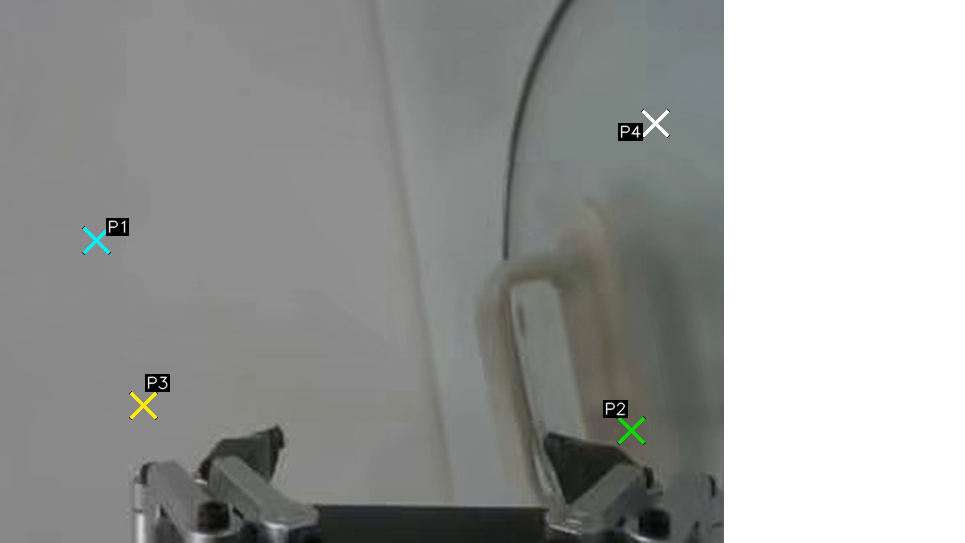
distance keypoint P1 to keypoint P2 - 43.6 cm
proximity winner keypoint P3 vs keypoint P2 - keypoint P2
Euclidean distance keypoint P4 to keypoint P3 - 45.1 cm
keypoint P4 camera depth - 23.2 cm
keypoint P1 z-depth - 54.8 cm
